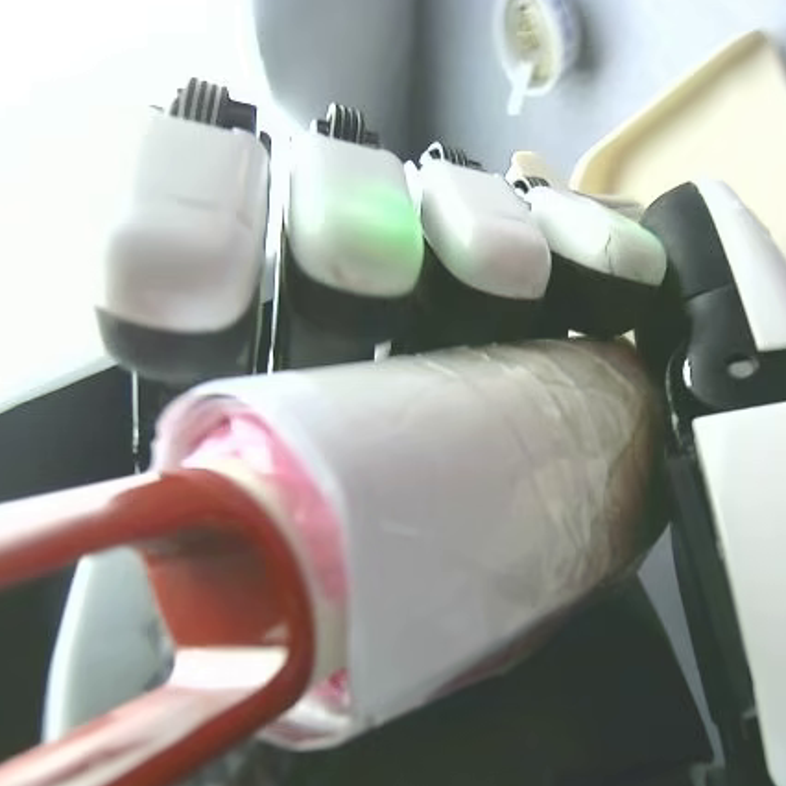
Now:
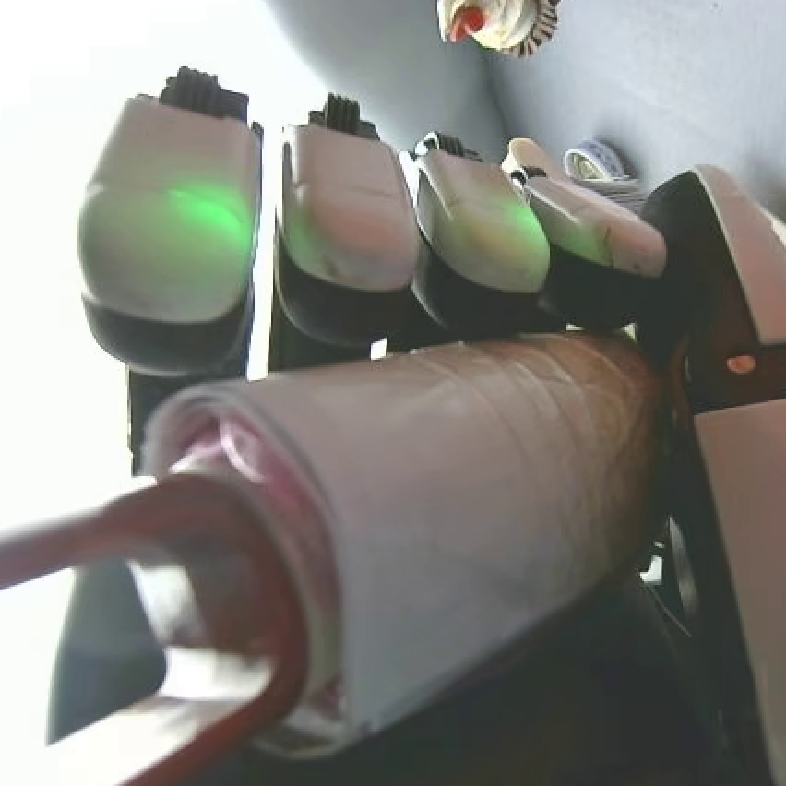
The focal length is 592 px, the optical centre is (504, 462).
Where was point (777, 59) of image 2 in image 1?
out of view
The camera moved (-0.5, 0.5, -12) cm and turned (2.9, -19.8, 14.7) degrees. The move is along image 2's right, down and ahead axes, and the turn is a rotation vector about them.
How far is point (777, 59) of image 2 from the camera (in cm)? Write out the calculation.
Match in image 1: out of view, so can't triangulate
Depth by eye ~ 22.5 cm
